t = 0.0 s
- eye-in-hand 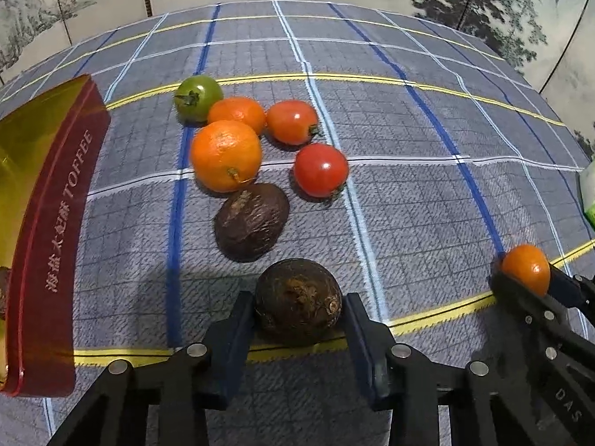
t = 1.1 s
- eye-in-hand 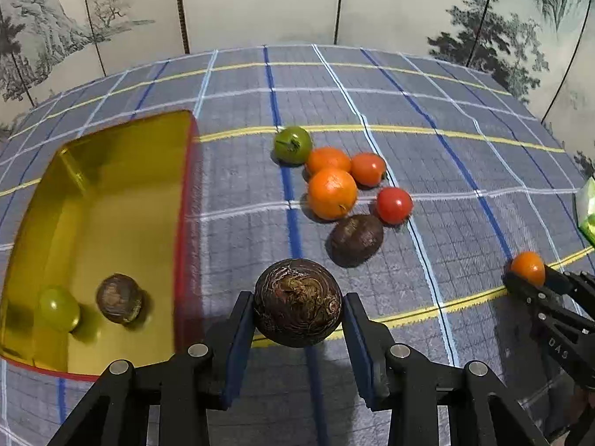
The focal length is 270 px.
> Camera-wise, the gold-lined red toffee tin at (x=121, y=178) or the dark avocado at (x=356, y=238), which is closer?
the dark avocado
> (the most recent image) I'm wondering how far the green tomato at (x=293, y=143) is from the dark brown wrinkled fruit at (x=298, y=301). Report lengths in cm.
16.6 cm
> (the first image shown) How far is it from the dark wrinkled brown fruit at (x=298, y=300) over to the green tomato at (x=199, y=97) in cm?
14.6 cm
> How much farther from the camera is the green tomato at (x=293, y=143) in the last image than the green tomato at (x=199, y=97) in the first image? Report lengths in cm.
7.3 cm
